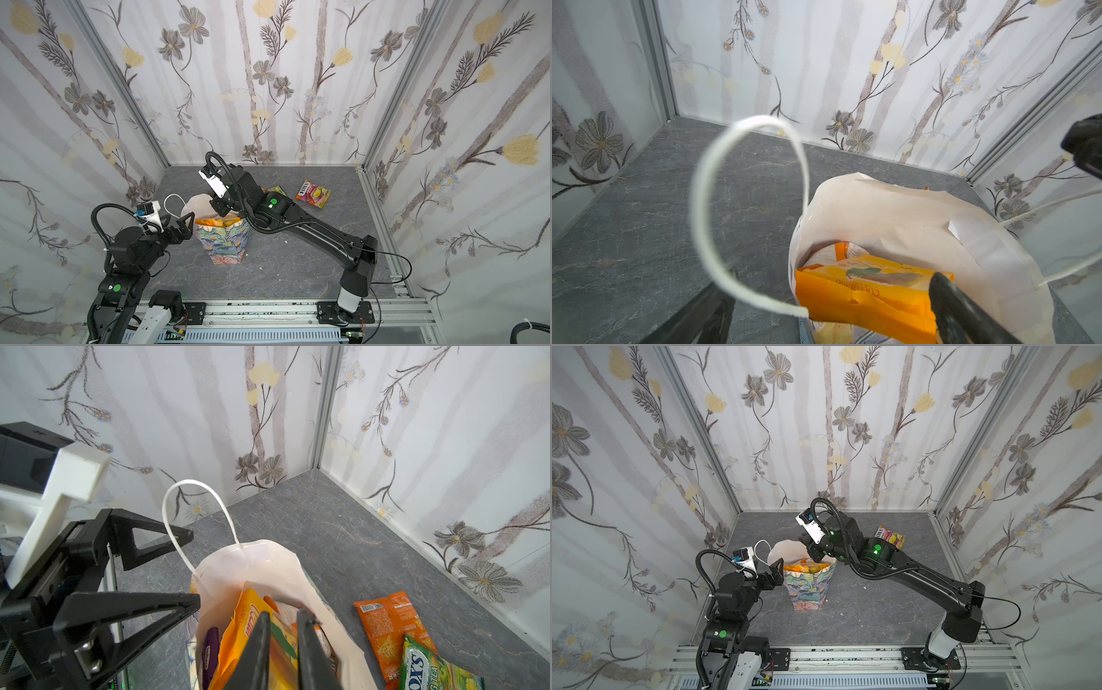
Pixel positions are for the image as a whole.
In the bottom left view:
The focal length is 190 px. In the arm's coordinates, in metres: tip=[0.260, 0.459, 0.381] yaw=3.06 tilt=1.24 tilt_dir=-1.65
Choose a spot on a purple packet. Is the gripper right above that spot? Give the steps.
Purple packet: pixel (210, 655)
Spot straight below the gripper: (277, 676)
Offset right in the picture ≈ -0.086 m
Offset up in the picture ≈ 0.021 m
Picture right, in the arm's axes = (cos(yaw), sin(yaw)) = (cos(3.06), sin(3.06)) = (-0.997, 0.082)
Picture up, in the arm's axes = (-sin(yaw), cos(yaw)) = (-0.082, -0.997)
Move = offset right × picture right + offset up × picture up = -0.086 × (-0.997, 0.082) + 0.021 × (-0.082, -0.997) = (0.084, -0.028) m
New position = tip + move = (0.260, 0.459) + (0.084, -0.028) = (0.344, 0.431) m
Length of the move = √(0.084² + (-0.028)²) = 0.089 m
Lined up (within 0.02 m)? 0.089 ≥ 0.02, so no
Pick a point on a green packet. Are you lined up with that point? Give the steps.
Green packet: pixel (431, 667)
Spot straight below the gripper: (277, 676)
Offset right in the picture ≈ 0.283 m
Offset up in the picture ≈ 0.027 m
Picture right, in the arm's axes = (cos(yaw), sin(yaw)) = (cos(3.06), sin(3.06)) = (-0.997, 0.082)
Picture up, in the arm's axes = (-sin(yaw), cos(yaw)) = (-0.082, -0.997)
Move = offset right × picture right + offset up × picture up = 0.283 × (-0.997, 0.082) + 0.027 × (-0.082, -0.997) = (-0.284, -0.004) m
New position = tip + move = (0.260, 0.459) + (-0.284, -0.004) = (-0.024, 0.455) m
Length of the move = √((-0.284)² + (-0.004)²) = 0.284 m
Lined up (within 0.02 m)? 0.284 ≥ 0.02, so no
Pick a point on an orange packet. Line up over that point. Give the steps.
Orange packet: pixel (386, 629)
Spot straight below the gripper: (277, 676)
Offset right in the picture ≈ 0.226 m
Offset up in the picture ≈ 0.089 m
Picture right, in the arm's axes = (cos(yaw), sin(yaw)) = (cos(3.06), sin(3.06)) = (-0.997, 0.082)
Picture up, in the arm's axes = (-sin(yaw), cos(yaw)) = (-0.082, -0.997)
Move = offset right × picture right + offset up × picture up = 0.226 × (-0.997, 0.082) + 0.089 × (-0.082, -0.997) = (-0.233, -0.070) m
New position = tip + move = (0.260, 0.459) + (-0.233, -0.070) = (0.027, 0.389) m
Length of the move = √((-0.233)² + (-0.070)²) = 0.243 m
Lined up to begin with (within 0.02 m)? 0.243 ≥ 0.02, so no
